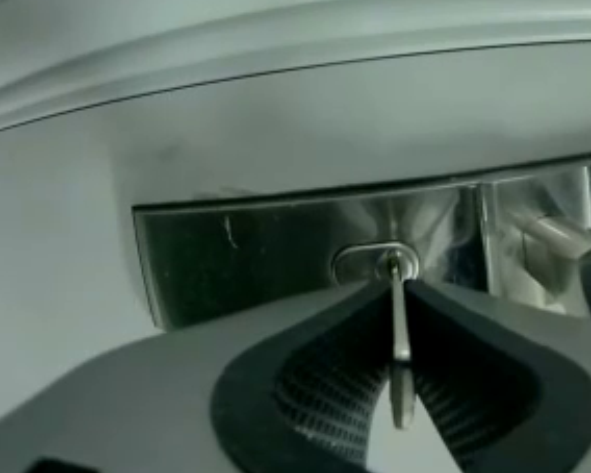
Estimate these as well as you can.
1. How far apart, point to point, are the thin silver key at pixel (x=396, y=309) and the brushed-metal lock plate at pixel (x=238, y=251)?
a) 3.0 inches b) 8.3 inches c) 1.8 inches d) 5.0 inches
a
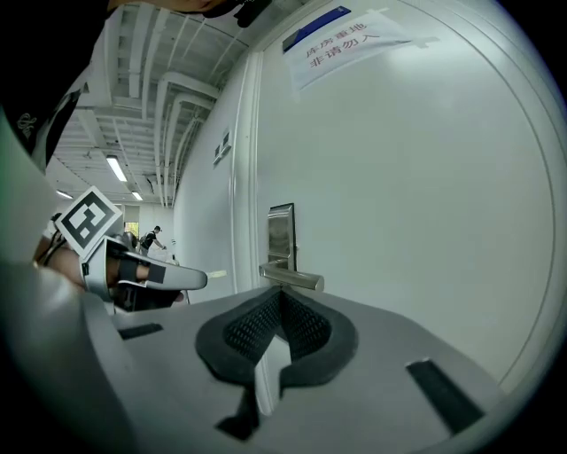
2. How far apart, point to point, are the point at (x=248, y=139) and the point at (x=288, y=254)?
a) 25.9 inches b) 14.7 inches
b
